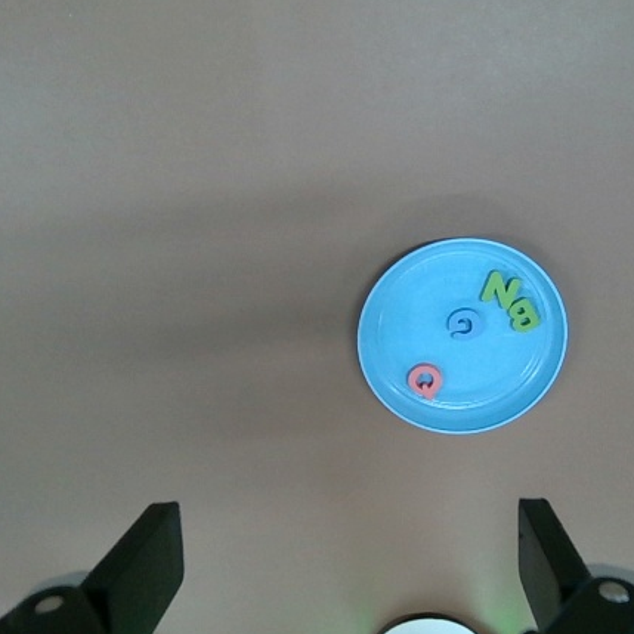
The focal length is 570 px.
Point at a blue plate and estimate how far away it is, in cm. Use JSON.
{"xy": [464, 322], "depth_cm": 55.1}
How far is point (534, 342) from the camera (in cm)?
55.6
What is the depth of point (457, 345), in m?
0.560
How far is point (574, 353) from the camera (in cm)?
56.8
